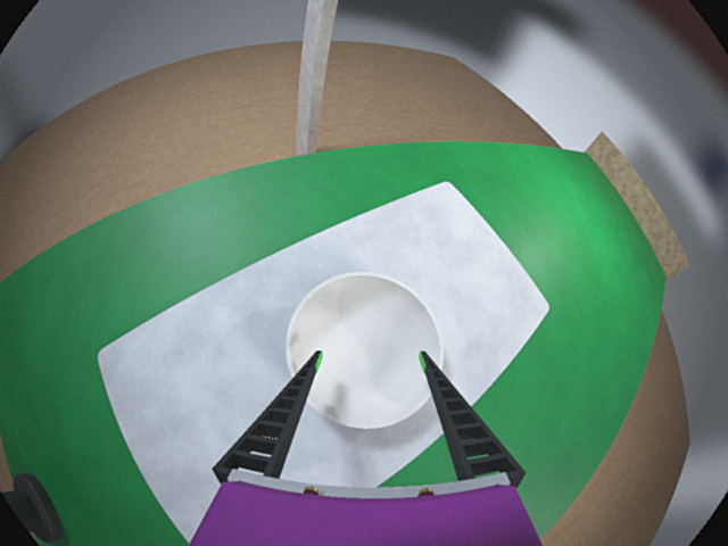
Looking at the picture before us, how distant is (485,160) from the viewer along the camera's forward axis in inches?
15.78

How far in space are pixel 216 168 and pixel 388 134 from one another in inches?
52.71

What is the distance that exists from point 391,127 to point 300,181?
6.808 feet

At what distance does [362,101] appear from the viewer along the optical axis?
214.4 cm

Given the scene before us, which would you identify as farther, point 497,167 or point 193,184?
point 497,167

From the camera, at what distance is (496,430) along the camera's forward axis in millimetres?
204

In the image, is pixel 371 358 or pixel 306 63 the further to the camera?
pixel 306 63

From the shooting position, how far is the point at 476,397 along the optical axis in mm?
217

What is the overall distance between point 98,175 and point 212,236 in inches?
91.55

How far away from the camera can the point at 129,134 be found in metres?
1.467

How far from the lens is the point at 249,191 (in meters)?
0.269

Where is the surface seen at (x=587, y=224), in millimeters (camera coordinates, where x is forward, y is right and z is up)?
(415, 478, 103)

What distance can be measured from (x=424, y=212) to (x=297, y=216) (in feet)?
0.489

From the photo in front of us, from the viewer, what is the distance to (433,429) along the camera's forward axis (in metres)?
0.197

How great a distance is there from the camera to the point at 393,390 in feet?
0.655

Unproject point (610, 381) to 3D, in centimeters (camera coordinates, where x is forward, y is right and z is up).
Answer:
(25.5, 38.1, -16.8)

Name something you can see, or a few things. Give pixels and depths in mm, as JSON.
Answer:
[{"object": "bowl", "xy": [365, 348], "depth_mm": 216}]

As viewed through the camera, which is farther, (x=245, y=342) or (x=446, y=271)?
(x=446, y=271)
